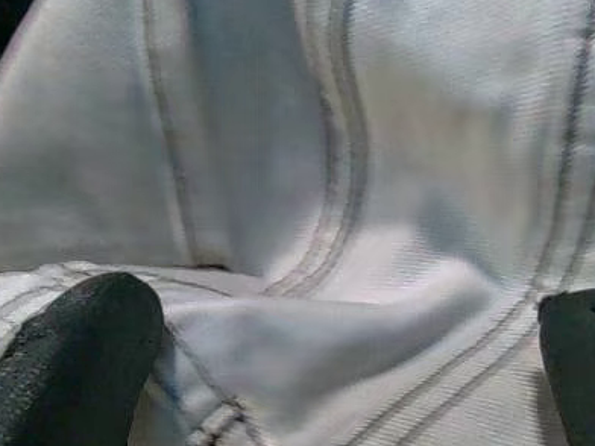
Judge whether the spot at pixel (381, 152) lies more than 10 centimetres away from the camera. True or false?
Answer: true
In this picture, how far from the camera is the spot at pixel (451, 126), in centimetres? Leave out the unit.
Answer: 12
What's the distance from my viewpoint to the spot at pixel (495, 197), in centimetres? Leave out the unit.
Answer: 12
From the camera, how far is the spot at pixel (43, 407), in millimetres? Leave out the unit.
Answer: 64
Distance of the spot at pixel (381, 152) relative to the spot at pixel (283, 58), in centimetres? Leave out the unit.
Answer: 3
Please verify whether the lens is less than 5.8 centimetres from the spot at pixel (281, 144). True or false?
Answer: false
